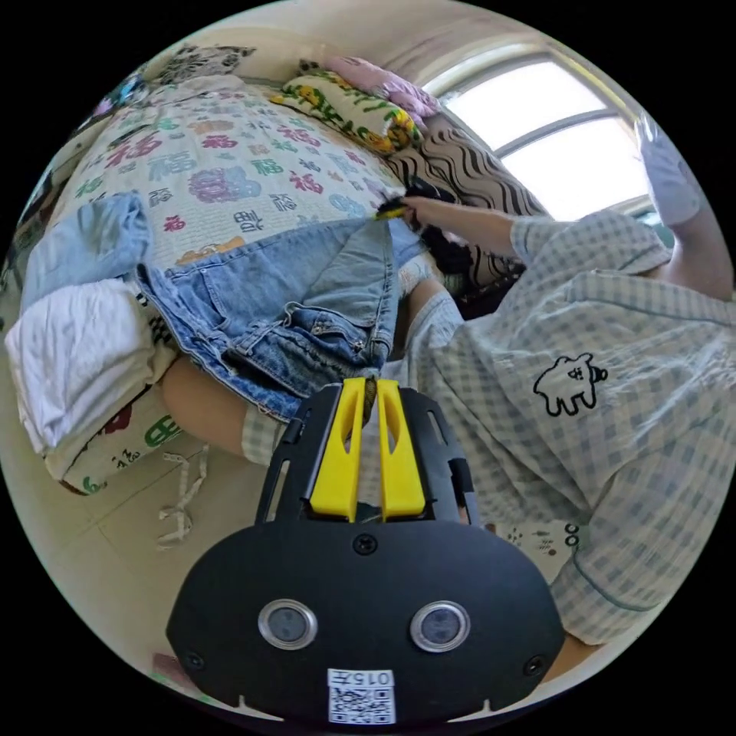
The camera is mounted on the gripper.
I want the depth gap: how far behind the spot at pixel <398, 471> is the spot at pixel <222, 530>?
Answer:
0.437 metres
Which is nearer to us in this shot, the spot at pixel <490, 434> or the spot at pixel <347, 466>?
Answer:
the spot at pixel <347, 466>
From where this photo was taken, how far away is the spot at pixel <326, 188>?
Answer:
0.533 metres
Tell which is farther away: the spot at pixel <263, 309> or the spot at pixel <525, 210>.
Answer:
the spot at pixel <525, 210>
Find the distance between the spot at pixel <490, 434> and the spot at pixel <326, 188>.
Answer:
0.792 metres
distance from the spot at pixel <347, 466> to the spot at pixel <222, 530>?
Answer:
0.822 metres
